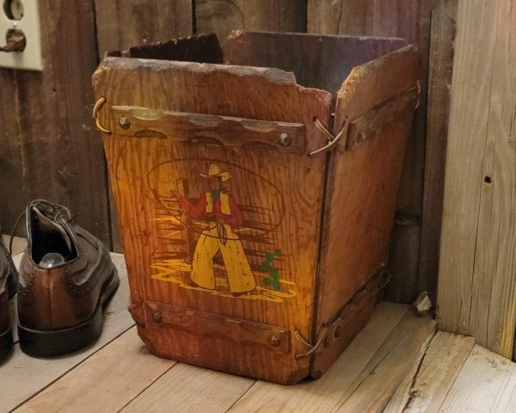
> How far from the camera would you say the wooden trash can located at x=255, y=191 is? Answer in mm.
1104 millimetres
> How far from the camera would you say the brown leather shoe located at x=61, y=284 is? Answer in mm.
1190 millimetres
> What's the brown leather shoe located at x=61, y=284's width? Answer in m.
0.101 metres
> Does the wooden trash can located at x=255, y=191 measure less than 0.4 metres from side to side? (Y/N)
Y
